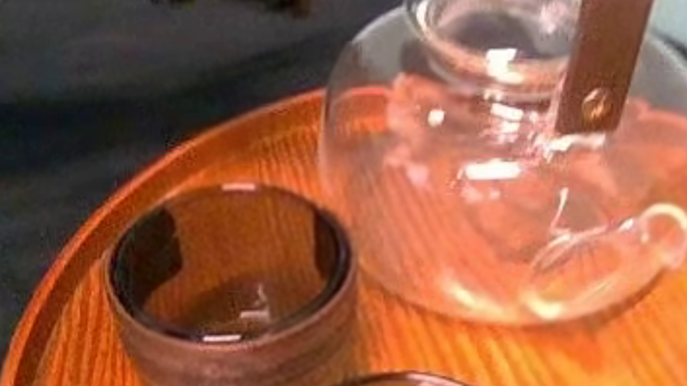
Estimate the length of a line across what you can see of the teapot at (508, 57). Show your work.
True size ≈ 12.4 cm
Endpoints: (339, 57), (680, 57)
Size in the image = 680 - 339 = 341 px
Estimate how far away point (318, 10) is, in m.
0.474
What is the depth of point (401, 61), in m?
0.258
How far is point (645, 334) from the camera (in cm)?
27.7
